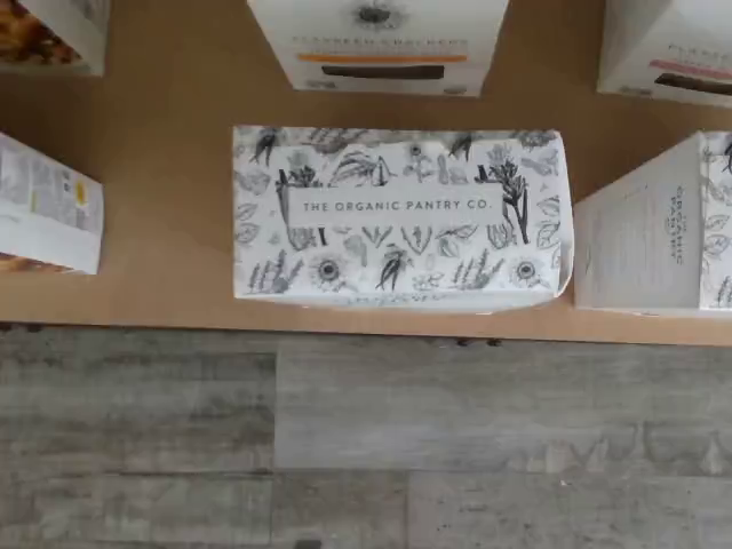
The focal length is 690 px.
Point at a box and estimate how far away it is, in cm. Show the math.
Location: (397, 216)
Edge pixels: (233, 216), (572, 222)
Span in the image = sqrt((572 - 233)^2 + (222 - 216)^2) = 339 px
True span ≈ 12.2 cm
Distance from the camera = focal length * true span / span in the image = 690 * 12.2 / 339 = 24.8 cm
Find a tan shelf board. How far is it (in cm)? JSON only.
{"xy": [161, 172], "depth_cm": 44.1}
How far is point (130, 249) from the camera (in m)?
0.438
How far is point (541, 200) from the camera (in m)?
0.242
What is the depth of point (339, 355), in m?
0.506
